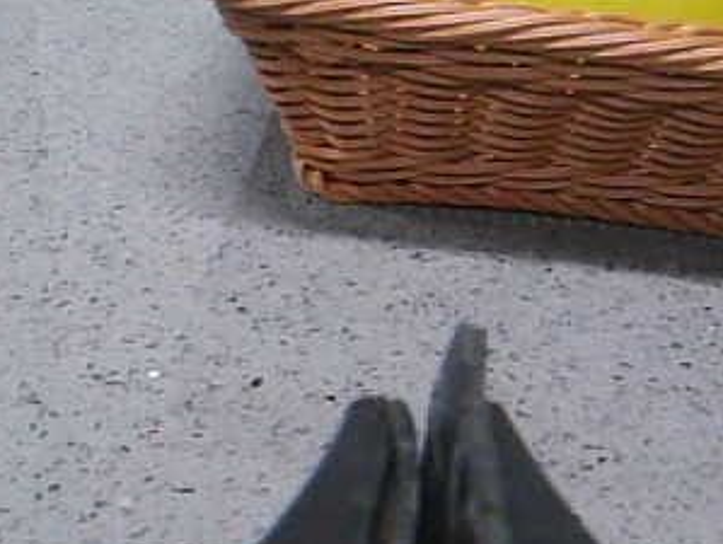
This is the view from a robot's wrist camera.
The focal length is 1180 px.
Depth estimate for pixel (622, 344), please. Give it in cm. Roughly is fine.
27 cm
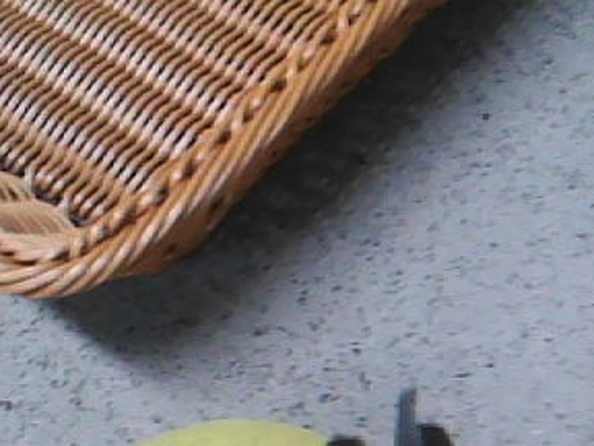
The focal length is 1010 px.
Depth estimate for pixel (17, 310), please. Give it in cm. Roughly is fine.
35 cm
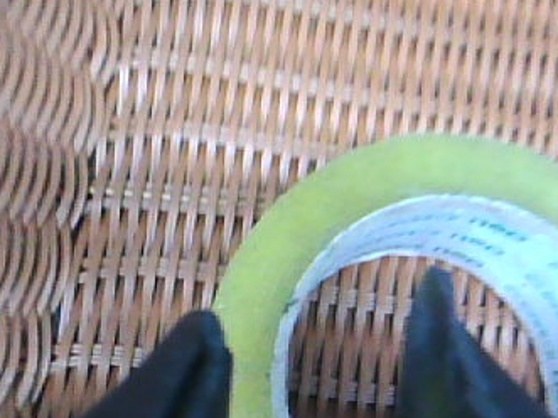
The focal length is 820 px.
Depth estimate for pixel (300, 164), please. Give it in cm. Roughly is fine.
24 cm
